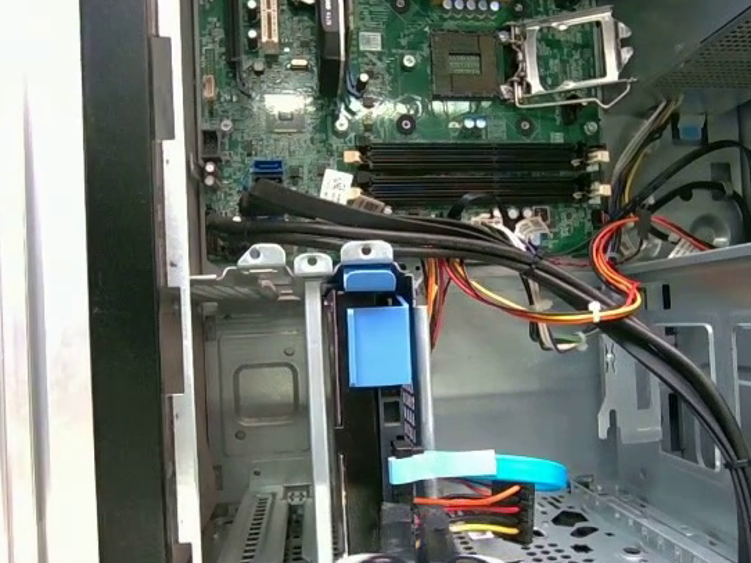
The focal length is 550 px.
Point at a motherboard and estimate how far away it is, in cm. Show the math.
Position in the image: (291, 89)
Opposite edges: (200, 113), (597, 113)
Size in pixels = 597 − 200 = 397 px
Actual size ≈ 24.2 cm
Distance = focal length × actual size / size in pixels = 550 × 24.2 / 397 = 33.5 cm
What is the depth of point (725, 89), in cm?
32.7
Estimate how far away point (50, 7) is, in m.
0.32
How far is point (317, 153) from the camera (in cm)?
31.9
